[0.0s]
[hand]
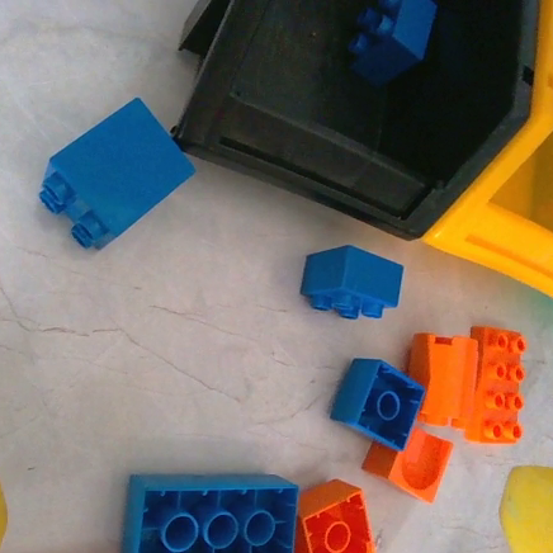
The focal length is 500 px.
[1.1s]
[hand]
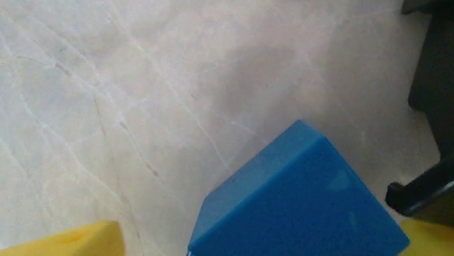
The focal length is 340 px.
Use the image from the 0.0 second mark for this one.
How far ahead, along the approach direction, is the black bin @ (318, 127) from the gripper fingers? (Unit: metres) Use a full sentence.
The black bin @ (318, 127) lies ahead of the gripper tips, along the gripper axis, by 0.127 meters.
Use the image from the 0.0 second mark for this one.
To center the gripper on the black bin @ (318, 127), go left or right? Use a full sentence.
To bring the tool in line with the black bin @ (318, 127), nudge it right.
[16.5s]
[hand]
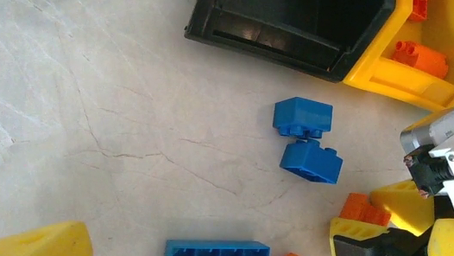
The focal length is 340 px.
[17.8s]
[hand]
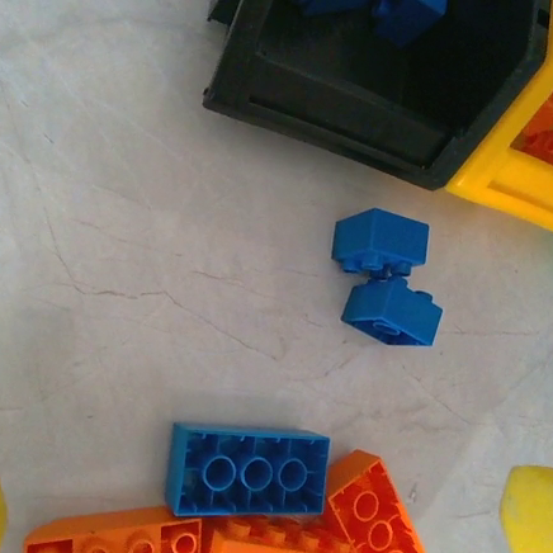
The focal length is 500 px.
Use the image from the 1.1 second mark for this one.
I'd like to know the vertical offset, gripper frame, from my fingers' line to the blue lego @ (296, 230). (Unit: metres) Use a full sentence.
In the eye-in-hand camera, the up/down gap between the gripper's aim and the blue lego @ (296, 230) is 0.018 meters up.
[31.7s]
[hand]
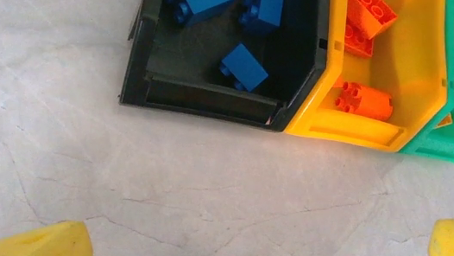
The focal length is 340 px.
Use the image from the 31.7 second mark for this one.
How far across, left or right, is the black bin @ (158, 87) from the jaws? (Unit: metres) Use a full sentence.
The lateral offset of the black bin @ (158, 87) from the gripper fingertips is 0.062 meters to the left.
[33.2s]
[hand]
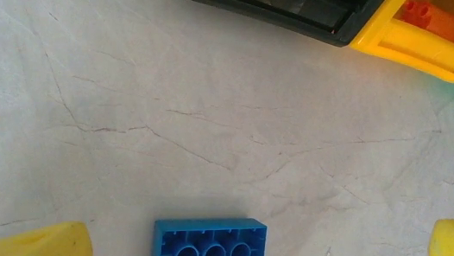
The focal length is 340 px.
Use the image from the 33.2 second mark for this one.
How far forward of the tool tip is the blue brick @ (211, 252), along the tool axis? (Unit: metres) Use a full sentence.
The approach-axis offset between the TCP and the blue brick @ (211, 252) is 0.072 meters.
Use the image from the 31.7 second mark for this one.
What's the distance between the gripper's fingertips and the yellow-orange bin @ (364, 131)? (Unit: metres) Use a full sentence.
The distance separating the yellow-orange bin @ (364, 131) from the fingertips is 0.211 meters.
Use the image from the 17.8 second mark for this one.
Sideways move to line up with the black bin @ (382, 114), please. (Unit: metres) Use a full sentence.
The left/right displacement of the black bin @ (382, 114) relative to the tool tip is 0.056 meters to the right.
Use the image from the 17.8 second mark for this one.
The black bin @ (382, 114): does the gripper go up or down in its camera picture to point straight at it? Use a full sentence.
To face the black bin @ (382, 114) head-on, the arm should shift in its camera frame up.
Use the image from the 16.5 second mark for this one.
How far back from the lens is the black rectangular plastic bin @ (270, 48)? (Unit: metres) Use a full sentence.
From the lens, the black rectangular plastic bin @ (270, 48) is about 0.228 meters away.
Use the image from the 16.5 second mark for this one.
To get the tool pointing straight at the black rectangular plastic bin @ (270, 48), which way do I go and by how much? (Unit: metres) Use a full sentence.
You point straight at the black rectangular plastic bin @ (270, 48) after moving 0.009 meters to the right and 0.009 meters up.
